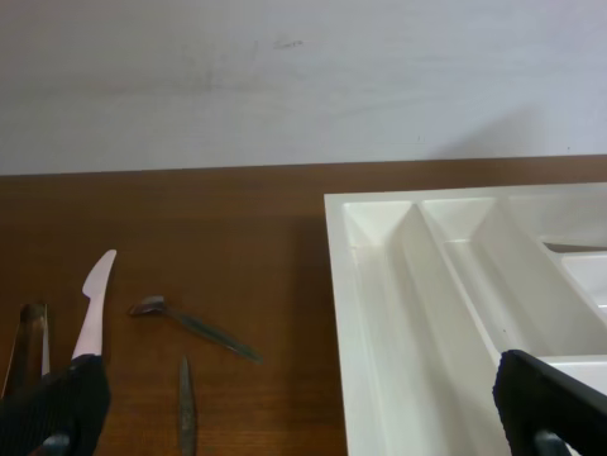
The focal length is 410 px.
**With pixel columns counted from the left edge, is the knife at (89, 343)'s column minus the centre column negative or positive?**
negative

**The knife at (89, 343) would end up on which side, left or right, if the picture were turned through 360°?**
left

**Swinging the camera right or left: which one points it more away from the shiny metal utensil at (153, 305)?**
right

